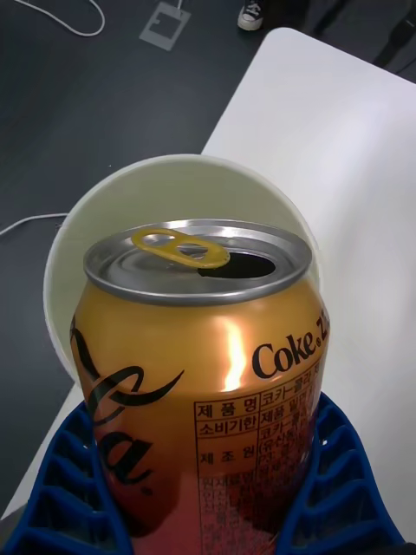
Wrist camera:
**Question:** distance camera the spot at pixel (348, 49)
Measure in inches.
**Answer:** 61.1 in

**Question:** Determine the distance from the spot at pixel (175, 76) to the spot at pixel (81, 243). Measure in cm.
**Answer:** 147.8 cm

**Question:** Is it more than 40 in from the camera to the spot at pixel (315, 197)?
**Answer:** No

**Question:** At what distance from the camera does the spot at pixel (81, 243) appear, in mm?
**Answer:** 275 mm

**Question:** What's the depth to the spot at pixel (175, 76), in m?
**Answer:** 1.479 m

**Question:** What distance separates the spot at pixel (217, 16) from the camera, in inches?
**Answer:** 62.0 in

